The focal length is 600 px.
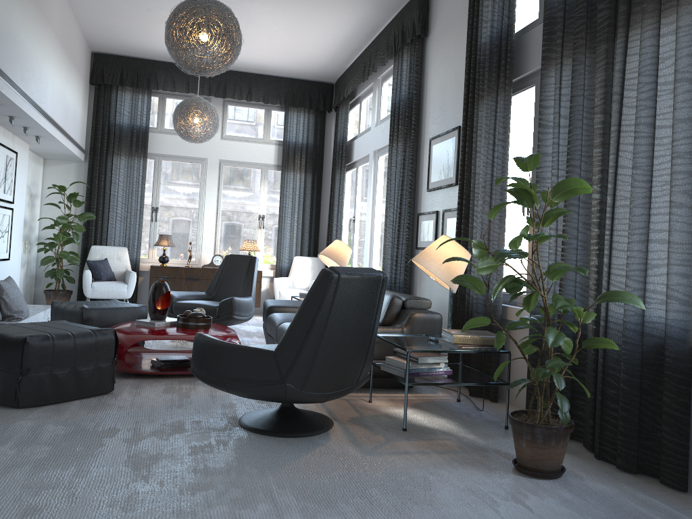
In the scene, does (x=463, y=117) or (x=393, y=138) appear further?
(x=393, y=138)

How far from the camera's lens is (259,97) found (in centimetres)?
816

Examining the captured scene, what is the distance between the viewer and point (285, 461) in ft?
8.14

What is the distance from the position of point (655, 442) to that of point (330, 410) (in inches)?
63.2

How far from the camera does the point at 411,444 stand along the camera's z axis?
110 inches

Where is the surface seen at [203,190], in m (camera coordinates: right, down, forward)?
(-1.94, -0.61, 8.12)

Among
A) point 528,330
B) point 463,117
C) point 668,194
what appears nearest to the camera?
point 668,194

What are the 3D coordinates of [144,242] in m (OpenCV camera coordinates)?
(-2.67, 0.09, 7.95)

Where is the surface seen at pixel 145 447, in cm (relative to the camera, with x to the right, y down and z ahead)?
(-86, 90, 256)

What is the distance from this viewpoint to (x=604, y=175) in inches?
113

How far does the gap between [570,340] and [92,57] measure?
7.27m

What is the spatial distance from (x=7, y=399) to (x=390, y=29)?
4738 millimetres

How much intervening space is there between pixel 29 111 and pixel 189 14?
2063mm

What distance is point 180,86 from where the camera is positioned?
7903 millimetres

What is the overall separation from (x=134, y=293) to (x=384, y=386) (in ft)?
15.9

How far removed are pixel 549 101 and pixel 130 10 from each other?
475cm

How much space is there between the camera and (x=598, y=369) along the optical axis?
9.07 feet

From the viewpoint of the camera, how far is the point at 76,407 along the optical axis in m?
3.14

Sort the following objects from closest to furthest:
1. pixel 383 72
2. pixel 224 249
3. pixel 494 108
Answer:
1. pixel 494 108
2. pixel 383 72
3. pixel 224 249

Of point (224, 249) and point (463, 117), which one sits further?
point (224, 249)

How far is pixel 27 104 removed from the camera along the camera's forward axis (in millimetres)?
4895

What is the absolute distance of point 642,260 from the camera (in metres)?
2.59

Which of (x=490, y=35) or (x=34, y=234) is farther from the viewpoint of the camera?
(x=34, y=234)
